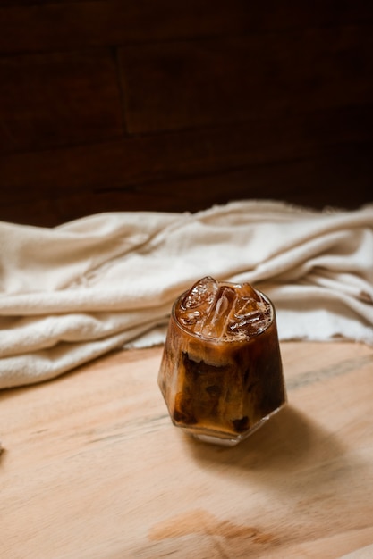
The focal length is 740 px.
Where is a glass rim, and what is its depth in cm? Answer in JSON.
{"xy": [223, 339], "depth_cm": 50.6}
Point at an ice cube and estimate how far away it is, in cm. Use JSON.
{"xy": [219, 312], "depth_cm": 52.4}
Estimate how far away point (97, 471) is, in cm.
54.8
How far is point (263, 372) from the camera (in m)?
0.525
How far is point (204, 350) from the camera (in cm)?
50.8
